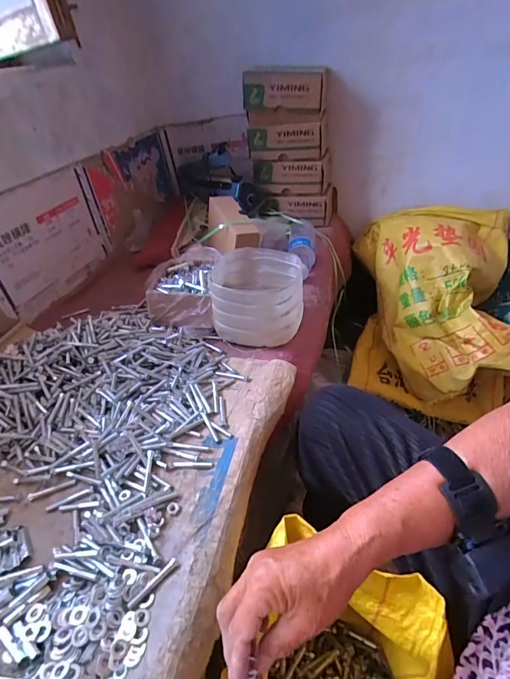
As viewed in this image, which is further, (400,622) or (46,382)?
(46,382)

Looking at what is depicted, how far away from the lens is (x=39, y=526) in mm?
457

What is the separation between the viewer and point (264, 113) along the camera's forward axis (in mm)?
884

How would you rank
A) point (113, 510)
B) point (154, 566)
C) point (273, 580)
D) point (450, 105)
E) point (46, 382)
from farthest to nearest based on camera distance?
point (450, 105)
point (46, 382)
point (113, 510)
point (154, 566)
point (273, 580)

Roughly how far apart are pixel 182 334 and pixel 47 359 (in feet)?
0.72

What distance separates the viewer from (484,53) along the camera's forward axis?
814mm

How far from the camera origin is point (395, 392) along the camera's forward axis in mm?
950

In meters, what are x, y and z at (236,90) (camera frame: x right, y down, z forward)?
(-0.044, -0.584, 0.915)

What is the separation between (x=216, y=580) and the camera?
15.51 inches

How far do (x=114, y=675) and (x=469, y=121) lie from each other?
123.2 centimetres

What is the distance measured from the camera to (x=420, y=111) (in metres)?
0.92

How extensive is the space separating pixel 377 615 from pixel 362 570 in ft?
0.61

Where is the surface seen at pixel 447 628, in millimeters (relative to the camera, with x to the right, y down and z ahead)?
(185, 278, 376)

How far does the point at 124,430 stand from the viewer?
0.52 metres

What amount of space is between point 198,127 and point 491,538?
1148 mm

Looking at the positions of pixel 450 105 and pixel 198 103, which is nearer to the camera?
pixel 450 105

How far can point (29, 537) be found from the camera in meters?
0.44

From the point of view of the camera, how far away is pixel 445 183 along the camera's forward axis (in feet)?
3.65

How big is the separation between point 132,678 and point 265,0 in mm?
855

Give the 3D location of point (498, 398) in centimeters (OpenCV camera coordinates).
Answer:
(58.4, 14.1, 93.7)

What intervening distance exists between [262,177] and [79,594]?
0.90 metres

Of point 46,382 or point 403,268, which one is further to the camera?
point 403,268

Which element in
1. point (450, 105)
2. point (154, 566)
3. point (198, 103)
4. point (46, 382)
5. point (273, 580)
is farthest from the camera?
point (198, 103)
